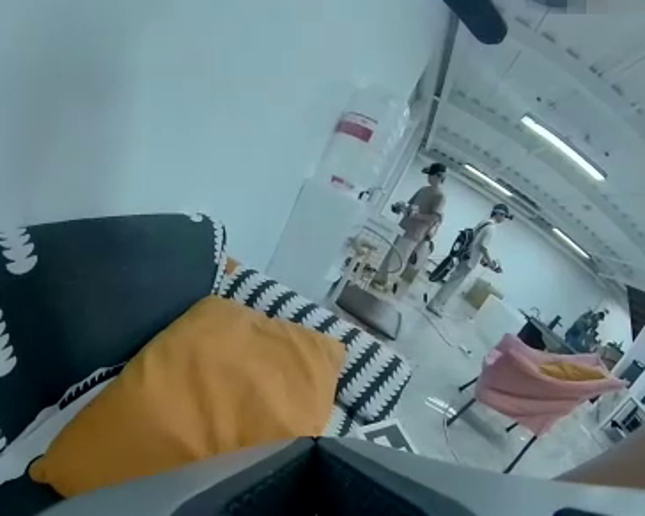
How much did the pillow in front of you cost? I can't tell what the pillow cost from the photo.
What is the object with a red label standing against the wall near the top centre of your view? It is a large clear water jug on top of a white dispenser.
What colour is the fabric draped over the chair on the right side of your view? The fabric is pink.
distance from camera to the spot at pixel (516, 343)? Depth: 60.8 inches.
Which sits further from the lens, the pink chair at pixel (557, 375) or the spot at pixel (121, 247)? The pink chair at pixel (557, 375) is further.
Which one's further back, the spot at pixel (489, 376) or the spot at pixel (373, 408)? The spot at pixel (489, 376).
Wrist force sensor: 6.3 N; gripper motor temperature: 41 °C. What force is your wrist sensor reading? My wrist force sensor is reading 6.3 N.
